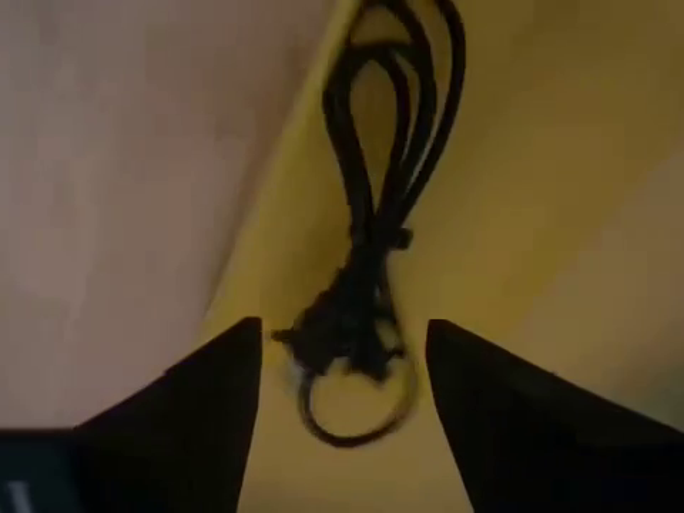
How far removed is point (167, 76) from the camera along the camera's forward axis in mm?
124

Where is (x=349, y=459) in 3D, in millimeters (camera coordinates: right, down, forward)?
(4, 102, 231)

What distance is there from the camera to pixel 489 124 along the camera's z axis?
14.0cm

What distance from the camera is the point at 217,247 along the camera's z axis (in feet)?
0.511

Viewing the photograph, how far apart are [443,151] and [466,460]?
9.0 cm

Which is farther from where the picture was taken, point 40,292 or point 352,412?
point 352,412

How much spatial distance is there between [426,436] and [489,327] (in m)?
0.073

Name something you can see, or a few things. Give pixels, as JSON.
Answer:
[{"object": "bundled black USB-C cable", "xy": [379, 214]}]

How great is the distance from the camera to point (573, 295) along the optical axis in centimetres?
18.1

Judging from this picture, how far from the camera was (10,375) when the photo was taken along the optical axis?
18.2cm

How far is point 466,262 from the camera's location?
168 millimetres

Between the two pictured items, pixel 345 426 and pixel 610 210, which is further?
pixel 345 426

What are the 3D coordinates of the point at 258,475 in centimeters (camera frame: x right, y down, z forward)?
(-4.3, 11.3, 23.4)

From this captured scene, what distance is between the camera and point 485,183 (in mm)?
151

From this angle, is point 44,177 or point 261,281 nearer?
point 44,177

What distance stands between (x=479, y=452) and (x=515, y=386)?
0.056ft

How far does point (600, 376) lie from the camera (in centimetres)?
20.9

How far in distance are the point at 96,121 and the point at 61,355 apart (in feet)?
0.336
